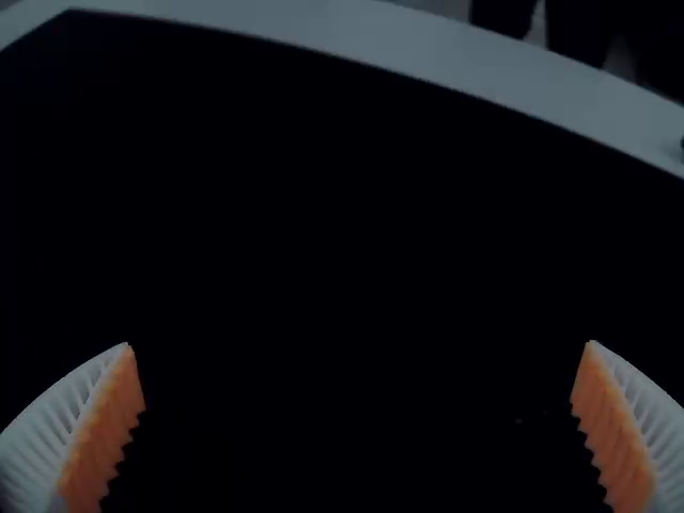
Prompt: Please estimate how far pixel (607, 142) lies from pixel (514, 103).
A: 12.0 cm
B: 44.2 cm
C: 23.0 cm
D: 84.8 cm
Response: A

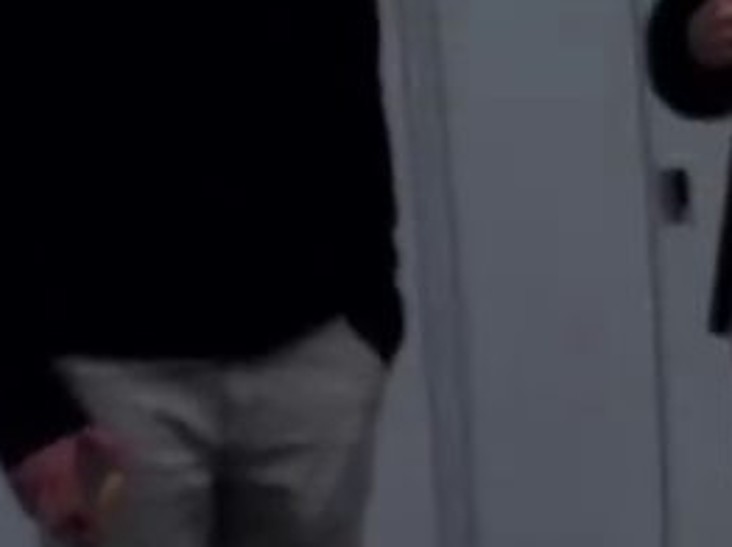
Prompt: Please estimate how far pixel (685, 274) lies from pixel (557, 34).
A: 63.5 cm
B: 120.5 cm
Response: A

